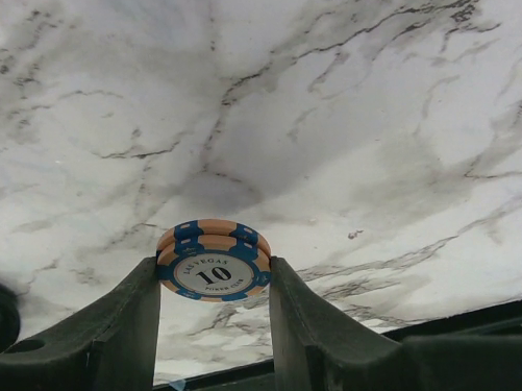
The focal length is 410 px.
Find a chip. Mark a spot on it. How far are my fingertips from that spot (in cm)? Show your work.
Where the fingertips would meet: at (217, 268), depth ≈ 14.9 cm
Chip: at (208, 268), depth ≈ 13.8 cm
Ahead = object depth - fingertip depth = 13.8 - 14.9 = -1.1 cm
Right of the fingertips ≈ -0.2 cm
Down from the fingertips ≈ -0.1 cm
Distance = √(ahead² + right² + down²) = √((-1.1)² + (-0.2)² + (-0.1)²) = 1.1 cm
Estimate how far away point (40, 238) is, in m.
0.181
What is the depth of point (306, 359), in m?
0.079
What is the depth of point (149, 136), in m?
0.140
